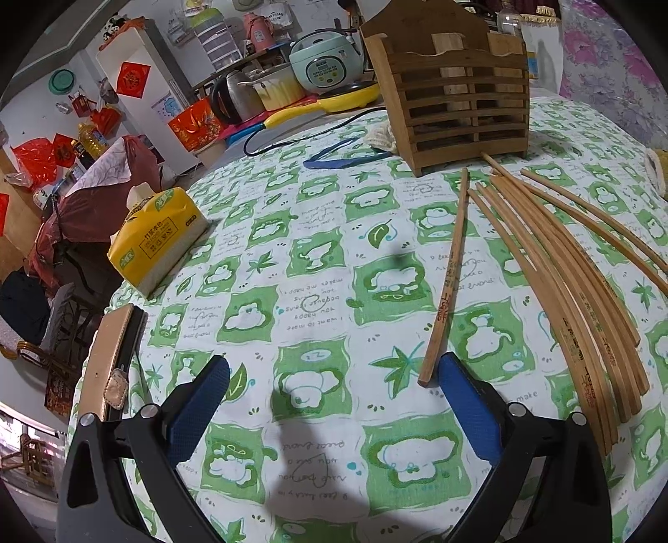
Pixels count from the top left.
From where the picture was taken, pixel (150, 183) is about 1376 millimeters away.
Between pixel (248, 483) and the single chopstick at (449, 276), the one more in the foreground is pixel (248, 483).
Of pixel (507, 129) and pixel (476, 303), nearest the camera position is pixel (476, 303).
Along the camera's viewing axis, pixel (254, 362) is 143 millimeters out.
